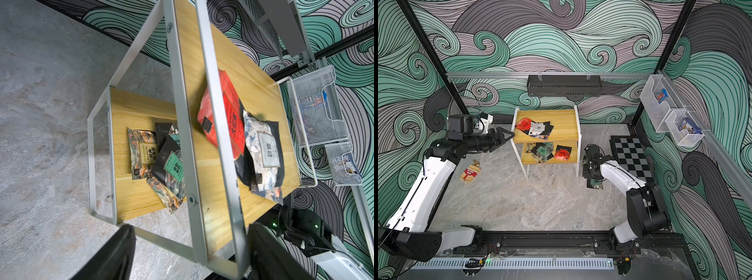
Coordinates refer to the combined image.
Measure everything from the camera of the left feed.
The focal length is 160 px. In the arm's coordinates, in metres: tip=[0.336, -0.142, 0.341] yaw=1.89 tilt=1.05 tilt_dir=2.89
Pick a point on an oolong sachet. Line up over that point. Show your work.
Oolong sachet: at (142, 155)
Spot straight below the gripper: (79, 212)
Error right in the image ≈ 0.042 m
Error up in the image ≈ 0.087 m
Image right, in the arm's axes = (cos(yaw), sin(yaw)) = (cos(1.89), sin(1.89)) = (-0.314, 0.949)
Image up, in the arm's axes = (-sin(yaw), cos(yaw)) = (-0.949, -0.314)
Move = error right × image right + error up × image up = 0.042 × (-0.314, 0.949) + 0.087 × (-0.949, -0.314) = (-0.096, 0.013) m
New position = tip + move = (0.336, -0.142) + (-0.096, 0.013) = (0.240, -0.129) m
Distance to move = √((-0.096)² + 0.013²) = 0.097 m
Lined up to begin with (within 0.02 m)? 0.097 ≥ 0.02, so no
